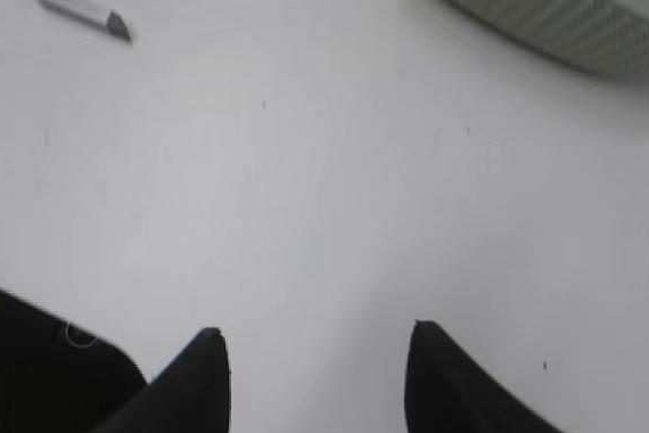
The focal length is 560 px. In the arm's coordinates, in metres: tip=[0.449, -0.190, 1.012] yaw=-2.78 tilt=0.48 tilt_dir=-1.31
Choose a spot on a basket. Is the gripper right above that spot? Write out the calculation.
Basket: pixel (575, 27)
Where the gripper would land: (295, 314)
Error right in the picture ≈ 0.150 m
Error up in the picture ≈ 0.155 m
Picture right, in the arm's axes = (cos(yaw), sin(yaw)) = (cos(-2.78), sin(-2.78)) = (-0.935, -0.354)
Picture up, in the arm's axes = (-sin(yaw), cos(yaw)) = (0.354, -0.935)
Move = error right × picture right + error up × picture up = 0.150 × (-0.935, -0.354) + 0.155 × (0.354, -0.935) = (-0.085, -0.198) m
New position = tip + move = (0.449, -0.190) + (-0.085, -0.198) = (0.364, -0.388) m
Distance to move = √((-0.085)² + (-0.198)²) = 0.215 m
Lined up (within 0.02 m)? 0.215 ≥ 0.02, so no
